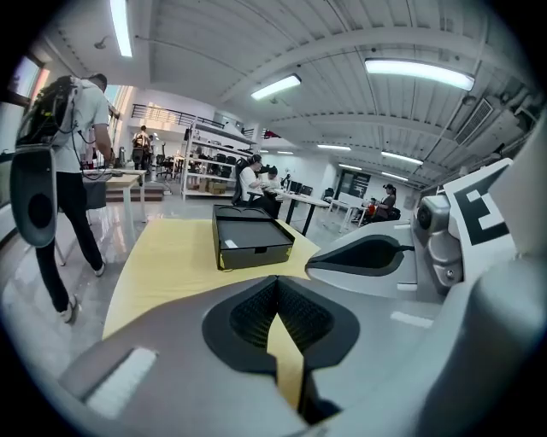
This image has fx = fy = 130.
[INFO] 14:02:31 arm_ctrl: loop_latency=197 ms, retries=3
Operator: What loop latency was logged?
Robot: The logged loop latency was 197 ms.
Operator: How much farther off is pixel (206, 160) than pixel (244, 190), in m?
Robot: 1.83
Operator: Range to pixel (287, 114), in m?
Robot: 9.17
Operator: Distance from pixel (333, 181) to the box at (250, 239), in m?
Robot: 17.04
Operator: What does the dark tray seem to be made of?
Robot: It looks like it's made of plastic.
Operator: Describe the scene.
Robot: A gripper is held over a yellow tabletop with a dark open tray on it, in a bright, open workspace. A person wearing a backpack stands on the left, and several other people are further back near desks and a white shelving unit. Long tube lights hang from the white ceiling.
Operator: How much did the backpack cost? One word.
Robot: Unknown
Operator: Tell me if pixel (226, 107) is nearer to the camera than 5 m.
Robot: No
